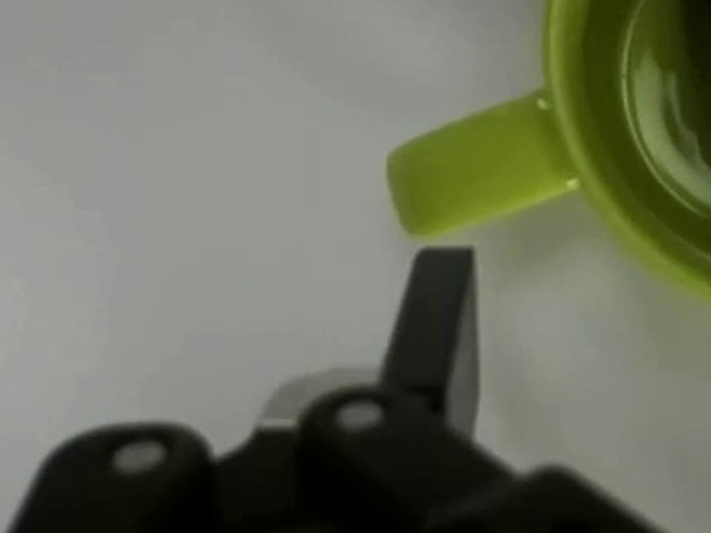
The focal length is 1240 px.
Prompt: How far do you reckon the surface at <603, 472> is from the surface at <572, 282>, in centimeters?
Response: About 4.4cm, straight-line.

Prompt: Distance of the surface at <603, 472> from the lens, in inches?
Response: 11.3in, roughly.

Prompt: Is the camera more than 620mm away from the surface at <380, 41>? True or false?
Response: False

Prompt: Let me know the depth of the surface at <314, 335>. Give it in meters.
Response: 0.302m or so.

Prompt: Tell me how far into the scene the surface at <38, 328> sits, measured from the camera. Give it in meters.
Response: About 0.320m from the camera.

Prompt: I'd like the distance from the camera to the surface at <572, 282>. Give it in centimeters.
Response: Around 28.3cm.

